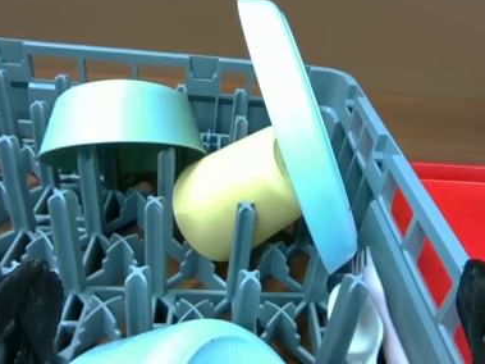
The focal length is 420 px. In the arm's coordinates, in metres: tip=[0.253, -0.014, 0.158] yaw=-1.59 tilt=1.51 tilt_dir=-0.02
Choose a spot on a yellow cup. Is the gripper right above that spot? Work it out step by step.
Yellow cup: pixel (238, 176)
Spot straight below the gripper: below the picture
Offset right in the picture ≈ -0.004 m
Offset up in the picture ≈ 0.151 m
Picture right, in the arm's axes = (cos(yaw), sin(yaw)) = (cos(-1.59), sin(-1.59)) = (-0.019, -1.000)
Picture up, in the arm's axes = (-sin(yaw), cos(yaw)) = (1.000, -0.019)
Move = offset right * picture right + offset up * picture up = -0.004 * (-0.019, -1.000) + 0.151 * (1.000, -0.019) = (0.151, 0.001) m
New position = tip + move = (0.253, -0.014) + (0.151, 0.001) = (0.404, -0.013) m
Length of the move = sqrt(0.151^2 + 0.001^2) = 0.151 m
Lined up (within 0.02 m)? 0.151 >= 0.02, so no
